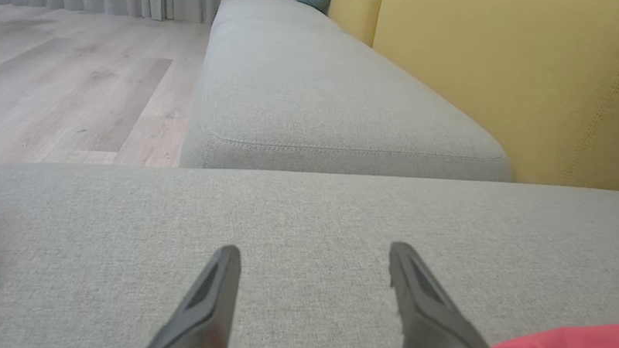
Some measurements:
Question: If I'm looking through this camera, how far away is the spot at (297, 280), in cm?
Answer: Close to 24.6 cm.

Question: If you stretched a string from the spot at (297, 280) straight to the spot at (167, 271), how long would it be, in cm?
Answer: About 8.6 cm apart.

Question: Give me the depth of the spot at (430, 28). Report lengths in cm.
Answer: About 111.3 cm.

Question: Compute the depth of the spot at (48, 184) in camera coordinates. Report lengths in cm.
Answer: Maybe 33.4 cm.

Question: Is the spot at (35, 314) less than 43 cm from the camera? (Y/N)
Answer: Y

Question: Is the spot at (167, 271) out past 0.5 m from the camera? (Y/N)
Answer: N

